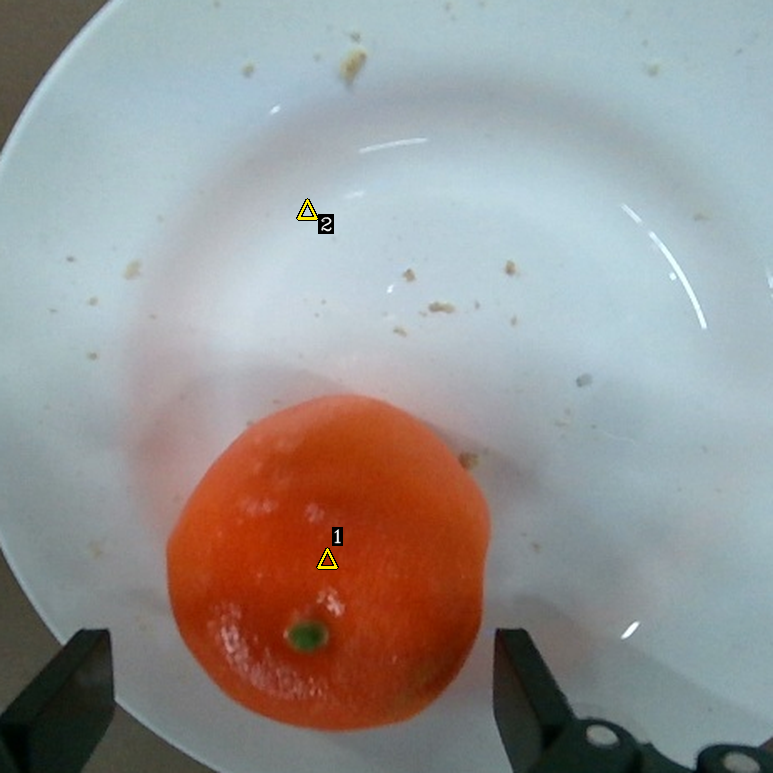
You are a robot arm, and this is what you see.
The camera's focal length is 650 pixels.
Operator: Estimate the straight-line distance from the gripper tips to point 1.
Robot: Approximately 49 millimeters.
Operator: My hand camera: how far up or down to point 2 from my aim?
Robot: 108 millimeters up.
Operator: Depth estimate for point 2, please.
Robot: Approximately 153 millimeters.
